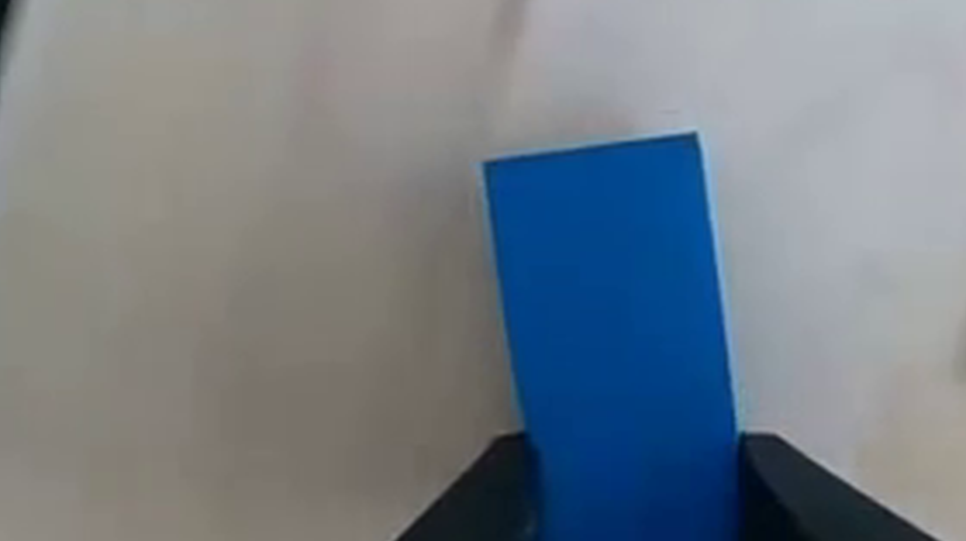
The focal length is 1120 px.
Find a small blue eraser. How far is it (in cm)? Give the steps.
Location: (608, 346)
Opposite edges: (518, 416), (734, 388)
Span in the image = √((734 - 518)² + (416 - 388)²) = 218 px
Physical span ≈ 1.9 cm
Depth = focal length · physical span / span in the image = 1120 · 1.9 / 218 = 9.8 cm
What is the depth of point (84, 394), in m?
0.11
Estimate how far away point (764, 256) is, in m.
0.10
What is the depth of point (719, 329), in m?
0.10
